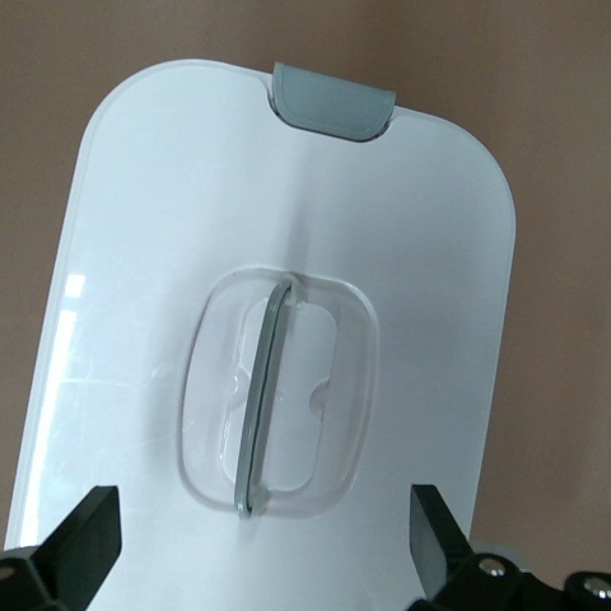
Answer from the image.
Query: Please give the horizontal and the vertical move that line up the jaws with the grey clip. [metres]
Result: Right: 0.030 metres / up: 0.165 metres.
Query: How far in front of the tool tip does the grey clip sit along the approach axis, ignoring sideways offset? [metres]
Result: 0.112 metres.
